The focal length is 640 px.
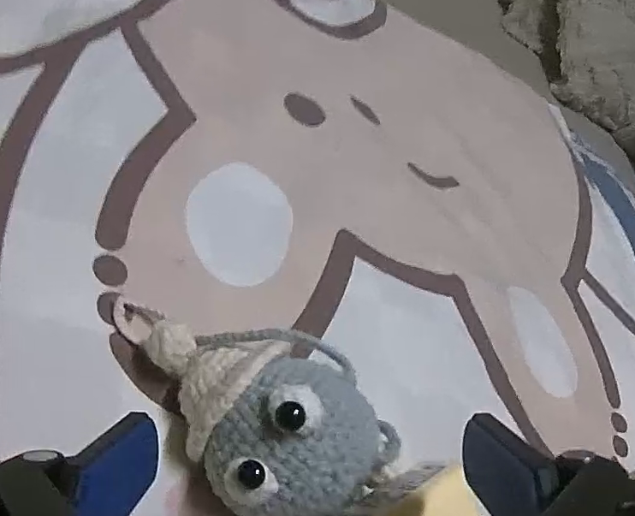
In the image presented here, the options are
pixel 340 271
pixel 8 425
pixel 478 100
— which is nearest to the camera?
pixel 8 425

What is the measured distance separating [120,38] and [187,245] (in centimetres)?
11.9

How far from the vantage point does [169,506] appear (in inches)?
6.60

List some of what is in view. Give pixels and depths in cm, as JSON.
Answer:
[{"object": "grey crocheted toy", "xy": [287, 447], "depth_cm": 15.7}]

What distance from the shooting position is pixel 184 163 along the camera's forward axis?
0.825 feet

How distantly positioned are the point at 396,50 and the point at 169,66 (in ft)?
0.613

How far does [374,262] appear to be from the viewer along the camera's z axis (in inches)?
11.03

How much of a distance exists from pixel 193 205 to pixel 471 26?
488mm

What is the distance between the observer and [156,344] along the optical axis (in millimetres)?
182

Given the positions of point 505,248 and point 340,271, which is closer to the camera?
point 340,271

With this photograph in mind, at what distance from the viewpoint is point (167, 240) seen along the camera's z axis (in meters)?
0.224

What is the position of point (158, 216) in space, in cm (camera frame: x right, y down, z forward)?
(-5.8, -1.5, 22.8)

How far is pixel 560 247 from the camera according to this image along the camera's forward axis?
37.8cm

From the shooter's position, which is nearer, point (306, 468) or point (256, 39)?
point (306, 468)

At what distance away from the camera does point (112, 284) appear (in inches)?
7.88

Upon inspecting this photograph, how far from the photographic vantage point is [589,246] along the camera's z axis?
392mm

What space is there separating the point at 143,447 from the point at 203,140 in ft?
0.544

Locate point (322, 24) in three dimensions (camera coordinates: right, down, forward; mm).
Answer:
(3, -149, 390)
